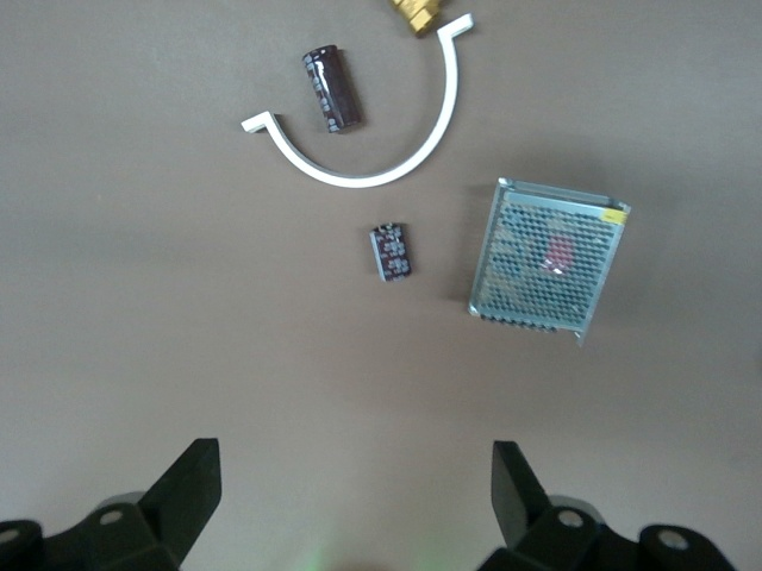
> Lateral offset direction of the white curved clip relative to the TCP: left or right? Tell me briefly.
Going by the photo, right.
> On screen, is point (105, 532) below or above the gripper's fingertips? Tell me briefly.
In the picture, point (105, 532) is below the gripper's fingertips.
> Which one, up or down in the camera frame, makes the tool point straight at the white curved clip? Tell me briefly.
In the picture, up.
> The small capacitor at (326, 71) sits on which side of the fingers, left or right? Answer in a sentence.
It's left for the small capacitor at (326, 71).
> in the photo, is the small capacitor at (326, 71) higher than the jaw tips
Yes.
